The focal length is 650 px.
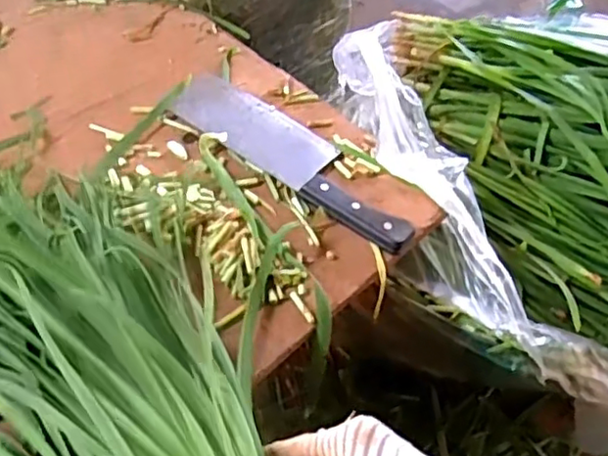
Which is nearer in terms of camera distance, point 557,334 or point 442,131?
point 557,334

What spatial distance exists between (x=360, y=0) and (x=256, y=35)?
0.66 m

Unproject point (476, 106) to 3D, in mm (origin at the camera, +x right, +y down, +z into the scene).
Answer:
(181, -128, 685)

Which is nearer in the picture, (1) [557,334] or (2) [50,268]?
(2) [50,268]

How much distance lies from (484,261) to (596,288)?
0.431 ft

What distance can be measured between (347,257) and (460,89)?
0.30 metres

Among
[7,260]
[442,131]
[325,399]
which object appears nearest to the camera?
[7,260]

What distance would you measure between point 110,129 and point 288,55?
1.133 ft

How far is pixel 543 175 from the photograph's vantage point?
666 millimetres

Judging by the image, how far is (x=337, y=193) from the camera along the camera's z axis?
550 millimetres

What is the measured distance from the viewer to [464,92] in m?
0.70

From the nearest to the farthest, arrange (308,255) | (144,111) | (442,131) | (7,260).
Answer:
1. (7,260)
2. (308,255)
3. (144,111)
4. (442,131)

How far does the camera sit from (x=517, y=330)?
21.31 inches

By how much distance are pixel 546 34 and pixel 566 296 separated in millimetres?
313

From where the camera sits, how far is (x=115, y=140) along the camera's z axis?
59.0 cm

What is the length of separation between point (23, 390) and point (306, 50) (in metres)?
0.63

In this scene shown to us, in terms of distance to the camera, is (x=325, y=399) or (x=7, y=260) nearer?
(x=7, y=260)

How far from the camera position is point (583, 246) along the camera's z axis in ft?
2.12

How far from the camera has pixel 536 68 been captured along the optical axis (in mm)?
694

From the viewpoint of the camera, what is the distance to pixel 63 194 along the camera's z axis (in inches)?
20.82

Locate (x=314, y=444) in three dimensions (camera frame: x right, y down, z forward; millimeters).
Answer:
(6, 124, 371)

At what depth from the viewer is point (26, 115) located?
0.62 metres

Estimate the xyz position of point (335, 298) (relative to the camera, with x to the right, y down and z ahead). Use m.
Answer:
(0.024, 0.055, 0.500)
